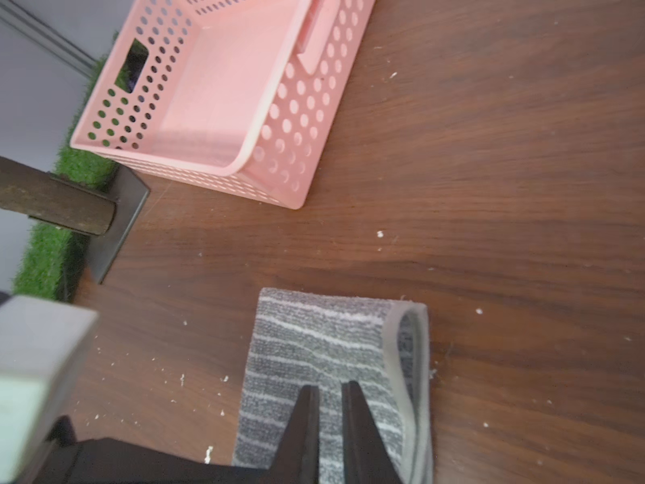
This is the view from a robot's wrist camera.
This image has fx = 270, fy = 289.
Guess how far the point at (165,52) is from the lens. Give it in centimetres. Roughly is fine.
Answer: Around 40cm.
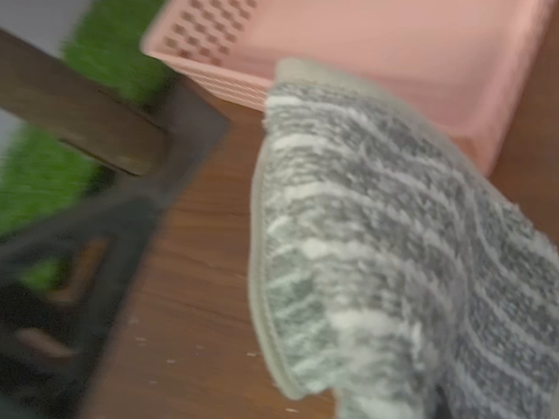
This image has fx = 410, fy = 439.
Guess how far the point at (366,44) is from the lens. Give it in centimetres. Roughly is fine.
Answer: Around 38cm.
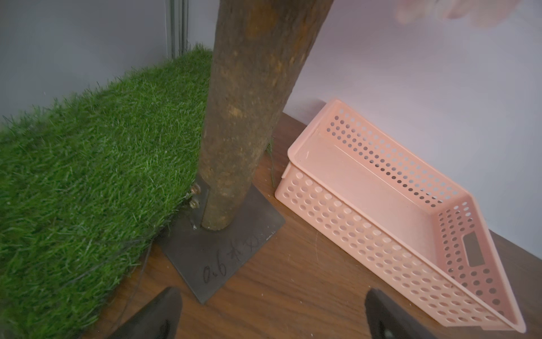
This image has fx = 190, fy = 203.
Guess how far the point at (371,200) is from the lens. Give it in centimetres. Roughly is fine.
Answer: Around 41cm.
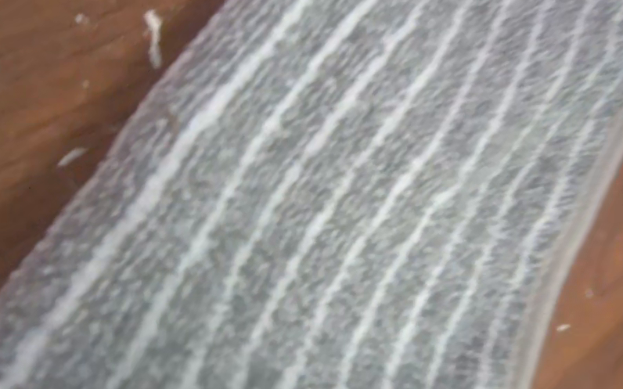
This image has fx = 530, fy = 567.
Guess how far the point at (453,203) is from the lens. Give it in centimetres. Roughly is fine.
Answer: Around 15cm.
